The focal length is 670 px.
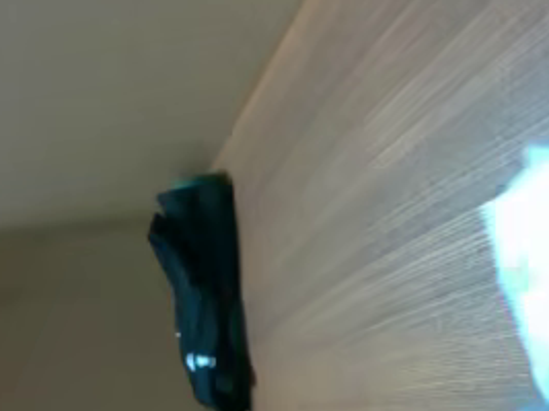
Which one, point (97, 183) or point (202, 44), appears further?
point (97, 183)

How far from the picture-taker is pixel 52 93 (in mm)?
662

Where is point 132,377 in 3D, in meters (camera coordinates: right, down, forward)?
(-0.225, 0.280, 1.104)

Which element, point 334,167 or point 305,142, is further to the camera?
point 305,142

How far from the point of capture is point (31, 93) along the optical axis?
656mm

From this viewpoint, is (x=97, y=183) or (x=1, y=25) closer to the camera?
(x=1, y=25)

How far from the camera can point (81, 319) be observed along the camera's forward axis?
1109mm

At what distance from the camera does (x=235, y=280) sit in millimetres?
822

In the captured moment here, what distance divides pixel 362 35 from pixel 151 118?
34.7 cm

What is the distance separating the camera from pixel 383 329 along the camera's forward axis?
45.9 cm

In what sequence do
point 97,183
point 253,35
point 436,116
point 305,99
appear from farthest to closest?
point 97,183 → point 253,35 → point 305,99 → point 436,116

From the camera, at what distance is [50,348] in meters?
1.09

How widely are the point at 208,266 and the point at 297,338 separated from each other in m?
0.22

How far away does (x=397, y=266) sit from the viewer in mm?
432

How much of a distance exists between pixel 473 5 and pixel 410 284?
17.5 cm

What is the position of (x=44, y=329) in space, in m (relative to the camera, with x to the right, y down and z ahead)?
(-0.358, 0.199, 1.096)

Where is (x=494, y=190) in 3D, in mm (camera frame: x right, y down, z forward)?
(111, -8, 326)

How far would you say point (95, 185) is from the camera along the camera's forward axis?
93.5 centimetres

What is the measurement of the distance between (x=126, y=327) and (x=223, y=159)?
1.329ft

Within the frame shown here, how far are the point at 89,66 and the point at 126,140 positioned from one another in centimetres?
18.2

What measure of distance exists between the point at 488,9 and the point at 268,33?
1.011ft

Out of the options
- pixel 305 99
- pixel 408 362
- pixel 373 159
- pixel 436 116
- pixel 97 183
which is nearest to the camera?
pixel 436 116

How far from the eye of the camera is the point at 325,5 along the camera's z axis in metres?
0.52
